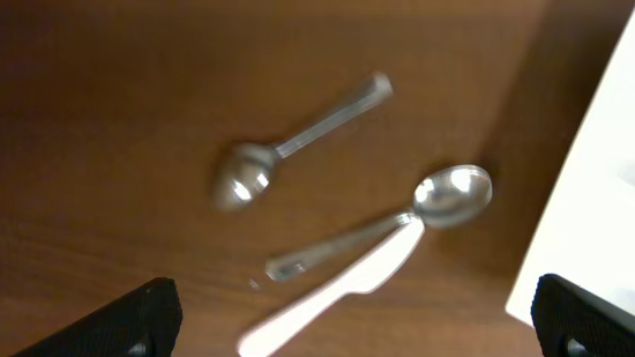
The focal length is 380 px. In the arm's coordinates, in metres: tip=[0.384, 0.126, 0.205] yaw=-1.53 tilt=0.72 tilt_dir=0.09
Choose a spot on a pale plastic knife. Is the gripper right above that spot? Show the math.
Pale plastic knife: pixel (366, 274)
Spot straight below the gripper: (368, 274)
Offset right in the picture: about -0.002 m
Offset up in the picture: about 0.000 m
Picture right, in the arm's axes = (cos(yaw), sin(yaw)) = (cos(-1.53), sin(-1.53)) = (0.041, -0.999)
Picture up, in the arm's axes = (-sin(yaw), cos(yaw)) = (0.999, 0.041)
Move = offset right * picture right + offset up * picture up = -0.002 * (0.041, -0.999) + 0.000 * (0.999, 0.041) = (0.000, 0.002) m
New position = tip + move = (0.384, 0.126) + (0.000, 0.002) = (0.384, 0.128) m
Length of the move = sqrt(0.000^2 + 0.002^2) = 0.002 m
Lined up (within 0.02 m)? 0.002 < 0.02, so yes
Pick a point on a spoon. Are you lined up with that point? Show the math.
Spoon: pixel (454, 192)
Spot straight below the gripper: (368, 274)
Offset right in the picture: about 0.071 m
Offset up in the picture: about 0.067 m
Picture right, in the arm's axes = (cos(yaw), sin(yaw)) = (cos(-1.53), sin(-1.53)) = (0.041, -0.999)
Picture up, in the arm's axes = (-sin(yaw), cos(yaw)) = (0.999, 0.041)
Move = offset right * picture right + offset up * picture up = 0.071 * (0.041, -0.999) + 0.067 * (0.999, 0.041) = (0.070, -0.068) m
New position = tip + move = (0.384, 0.126) + (0.070, -0.068) = (0.454, 0.058) m
Length of the move = sqrt(0.070^2 + (-0.068)^2) = 0.098 m
Lined up (within 0.02 m)? 0.098 >= 0.02, so no
